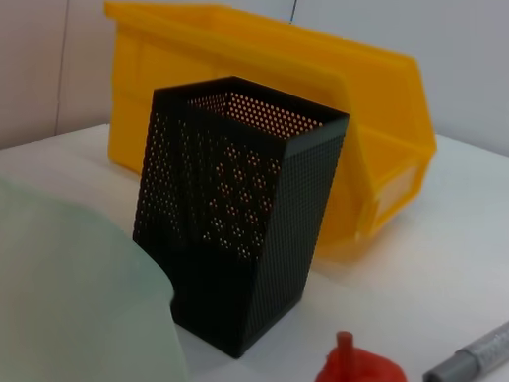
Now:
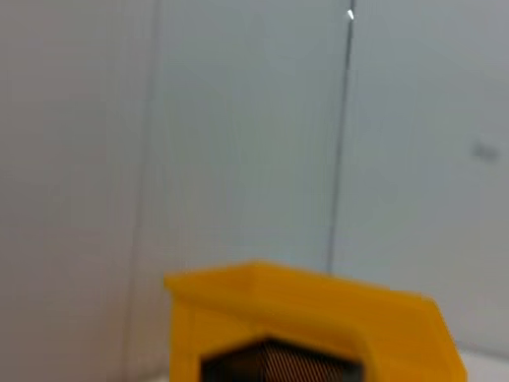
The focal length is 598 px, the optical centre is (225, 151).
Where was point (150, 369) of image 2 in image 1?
[89, 111]
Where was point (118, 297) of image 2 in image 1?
[52, 26]
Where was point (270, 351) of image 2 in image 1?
[235, 95]
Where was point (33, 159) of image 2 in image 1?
out of view
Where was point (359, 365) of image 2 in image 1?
[344, 114]
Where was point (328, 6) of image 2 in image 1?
out of view
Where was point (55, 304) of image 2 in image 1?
out of view
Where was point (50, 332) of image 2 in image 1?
out of view
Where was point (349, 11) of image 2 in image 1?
out of view
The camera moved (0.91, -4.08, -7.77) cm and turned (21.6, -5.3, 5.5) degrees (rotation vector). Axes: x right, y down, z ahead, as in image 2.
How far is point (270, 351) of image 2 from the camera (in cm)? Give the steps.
Same point in image 1: (235, 95)
Lens distortion: small
Without the rotation = (235, 95) rotated by (-21.6, 5.3, -5.5) degrees = (298, 322)
Shift in y = 322 - 351 = -29 px
Pixels from centre = 322 - 151 = 171 px
Depth = (focal length * move down - pixels from centre * move ahead) / shift = (598 * (-4.08) - 171 * (-7.77)) / (-29) = (-2439.84 - (-1328.67)) / (-29) = -1111.17 / (-29) = 38.3 cm
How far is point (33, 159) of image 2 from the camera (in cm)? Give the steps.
Same point in image 1: out of view, so can't triangulate
Estimated depth ~ 46.0 cm
